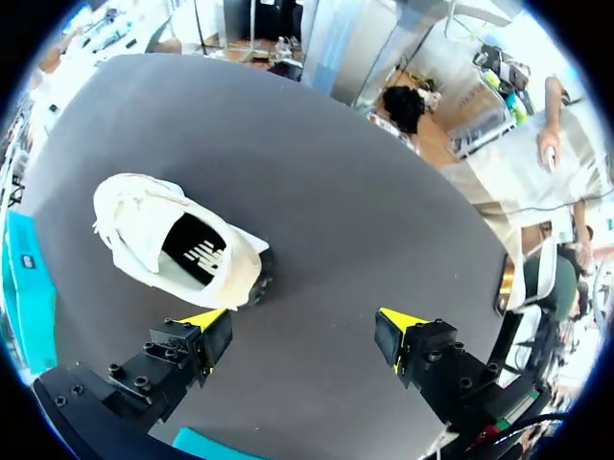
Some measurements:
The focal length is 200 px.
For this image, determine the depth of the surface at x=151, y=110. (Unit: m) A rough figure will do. 0.25
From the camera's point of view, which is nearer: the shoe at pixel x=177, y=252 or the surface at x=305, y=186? shoe at pixel x=177, y=252
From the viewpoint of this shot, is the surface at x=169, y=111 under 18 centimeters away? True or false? false
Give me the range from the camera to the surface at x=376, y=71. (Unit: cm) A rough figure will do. 47
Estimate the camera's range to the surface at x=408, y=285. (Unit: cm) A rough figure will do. 28
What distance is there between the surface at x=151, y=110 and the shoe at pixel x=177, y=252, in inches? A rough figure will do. 12
